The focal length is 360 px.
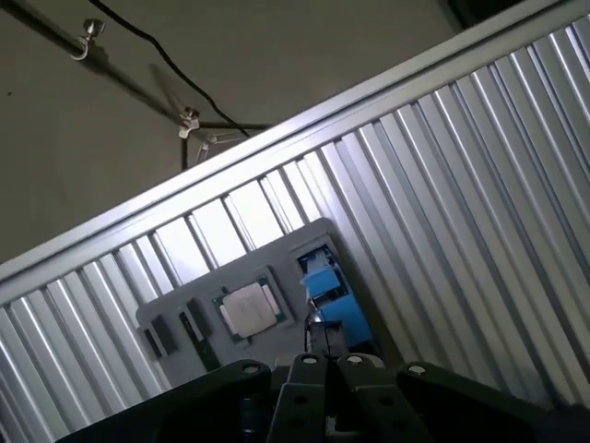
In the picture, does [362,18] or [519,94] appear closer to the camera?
[519,94]

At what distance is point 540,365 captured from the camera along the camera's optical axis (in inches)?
13.58

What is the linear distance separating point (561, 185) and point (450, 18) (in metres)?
0.992

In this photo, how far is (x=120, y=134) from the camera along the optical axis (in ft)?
3.698

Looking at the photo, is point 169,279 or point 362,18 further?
point 362,18

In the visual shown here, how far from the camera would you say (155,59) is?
113.4 centimetres

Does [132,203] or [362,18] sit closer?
[132,203]

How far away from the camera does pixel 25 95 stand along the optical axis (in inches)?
44.97

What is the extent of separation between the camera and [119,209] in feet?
1.130

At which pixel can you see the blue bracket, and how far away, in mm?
(327, 289), 191 mm

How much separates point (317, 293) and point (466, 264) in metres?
0.214

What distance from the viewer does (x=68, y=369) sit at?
351 mm

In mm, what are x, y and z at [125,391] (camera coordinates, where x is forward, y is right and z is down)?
(351, -168, 165)

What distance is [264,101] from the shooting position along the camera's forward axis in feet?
3.634

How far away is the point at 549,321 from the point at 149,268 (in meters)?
0.389

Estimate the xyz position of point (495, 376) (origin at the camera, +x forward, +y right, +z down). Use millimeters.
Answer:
(346, 192, 147)

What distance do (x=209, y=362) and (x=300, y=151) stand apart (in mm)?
211

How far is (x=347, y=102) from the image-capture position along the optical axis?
1.110 ft
